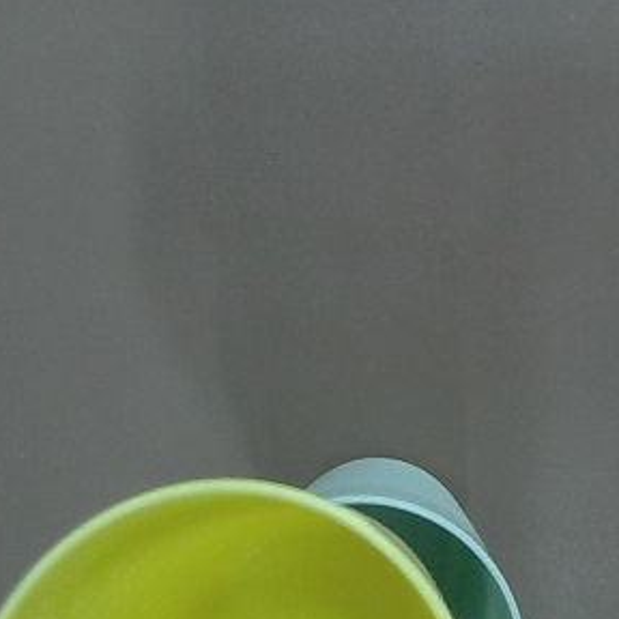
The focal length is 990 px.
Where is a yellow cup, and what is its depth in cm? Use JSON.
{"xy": [205, 589], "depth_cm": 20.5}
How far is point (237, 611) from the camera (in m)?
0.21
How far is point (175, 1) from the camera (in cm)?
32.9
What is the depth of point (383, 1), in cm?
32.6
